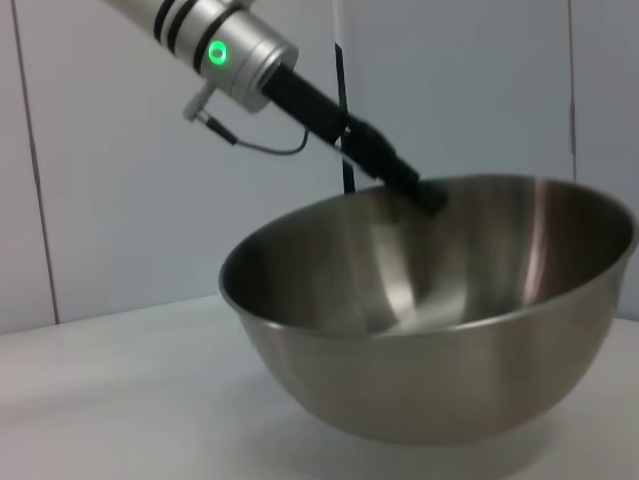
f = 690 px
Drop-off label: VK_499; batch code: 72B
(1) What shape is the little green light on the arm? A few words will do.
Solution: A small round ring
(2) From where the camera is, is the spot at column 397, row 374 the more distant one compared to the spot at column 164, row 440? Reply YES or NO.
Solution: NO
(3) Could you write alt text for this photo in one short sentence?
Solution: A robot arm with a black gripper reaches into a shiny bowl above a white surface.
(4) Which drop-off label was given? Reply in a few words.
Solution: VK_499
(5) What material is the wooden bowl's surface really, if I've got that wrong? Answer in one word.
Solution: Metal
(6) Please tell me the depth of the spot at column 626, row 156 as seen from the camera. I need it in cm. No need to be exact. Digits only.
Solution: 62
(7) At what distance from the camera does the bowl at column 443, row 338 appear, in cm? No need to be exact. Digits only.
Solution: 29
